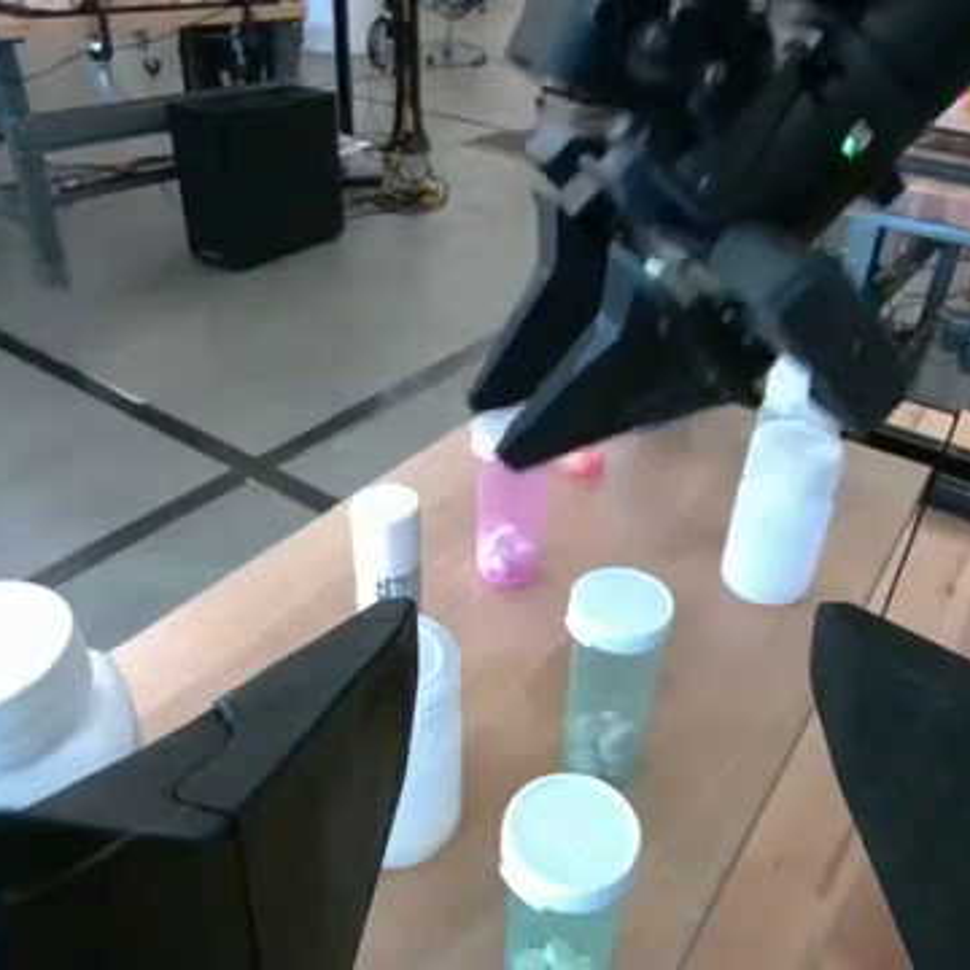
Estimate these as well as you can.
If this photo were flipped left-to-right, would the small pink bottle located at 507,515 appear to the right or left of the plain white cylinder located at 782,502? right
If you swept your eyes down from the top edge of the picture, which of the small pink bottle located at 507,515 or the white cap located at 567,831 would you come to first? the small pink bottle
Suppose the small pink bottle located at 507,515 gets carried past the plain white cylinder located at 782,502 to its far side. Would it go left or right across the image? right
Plotting raw top-origin pixel (x, y) centers on a standard y-up chart, which point sits nearer the chart's top, the plain white cylinder located at 782,502 or the white cap located at 567,831? the white cap
With one ping from a sonar on the camera, would it pick up the echo off the small pink bottle located at 507,515 after the one off the white cap located at 567,831? yes
If a lamp at the camera lit two equally pale objects, which would get more light, the small pink bottle located at 507,515 or the white cap located at 567,831? the white cap
